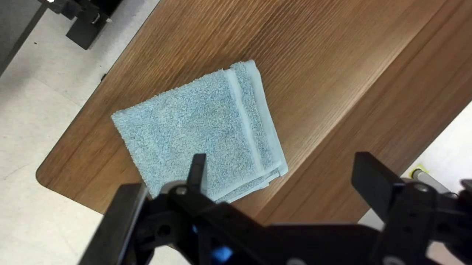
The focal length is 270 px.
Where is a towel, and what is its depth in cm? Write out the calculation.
Pixel: (206, 125)
Opposite edges: (139, 171), (271, 116)
Span in pixels = √((271 - 139)² + (171 - 116)²) = 143 px
True span ≈ 17.3 cm
Depth = focal length · true span / span in pixels = 270 · 17.3 / 143 = 32.7 cm
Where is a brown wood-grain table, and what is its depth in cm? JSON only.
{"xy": [332, 74], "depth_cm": 35.6}
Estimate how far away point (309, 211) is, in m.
0.417
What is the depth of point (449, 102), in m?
0.404
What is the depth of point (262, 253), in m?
0.072
